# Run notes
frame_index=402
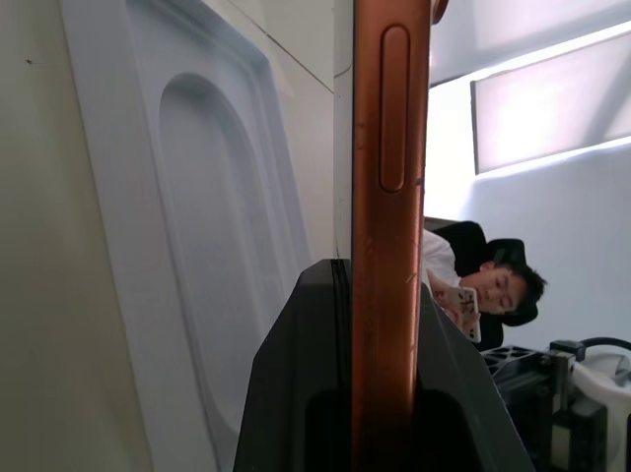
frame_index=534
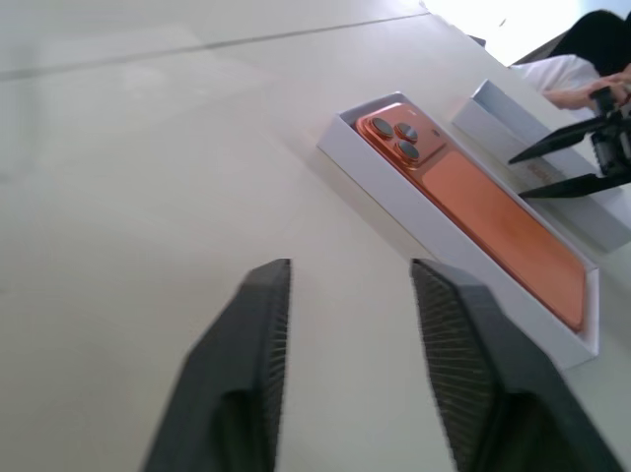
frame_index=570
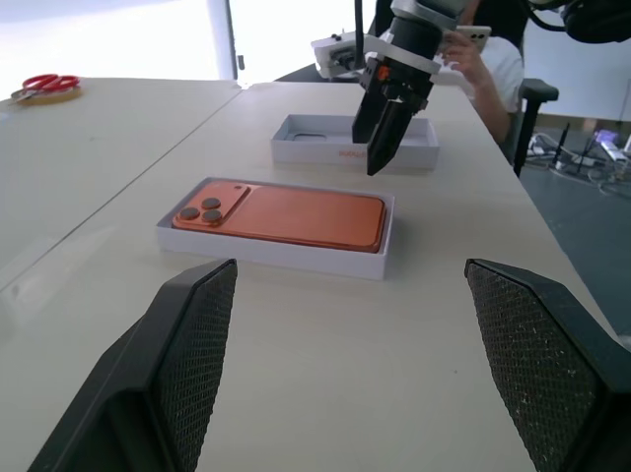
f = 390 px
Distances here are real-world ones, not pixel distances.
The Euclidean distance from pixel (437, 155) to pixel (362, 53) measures 137 millimeters.
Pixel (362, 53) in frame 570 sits 342 millimeters from the camera.
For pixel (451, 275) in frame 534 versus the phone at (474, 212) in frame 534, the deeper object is the phone at (474, 212) in frame 534.
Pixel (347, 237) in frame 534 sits 188 millimeters from the camera.
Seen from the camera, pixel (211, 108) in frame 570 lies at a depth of 627 millimeters.
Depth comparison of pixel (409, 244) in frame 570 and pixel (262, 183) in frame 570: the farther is pixel (262, 183) in frame 570.
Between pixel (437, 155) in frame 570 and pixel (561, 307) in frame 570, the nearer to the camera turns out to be pixel (561, 307) in frame 570.
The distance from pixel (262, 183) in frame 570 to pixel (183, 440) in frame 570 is 301 millimeters.
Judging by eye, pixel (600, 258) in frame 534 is 322 millimeters from the camera.
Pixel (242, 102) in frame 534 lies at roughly 215 millimeters from the camera.
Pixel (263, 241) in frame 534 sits 161 millimeters from the camera.
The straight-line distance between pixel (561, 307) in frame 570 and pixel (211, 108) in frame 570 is 639 millimeters.
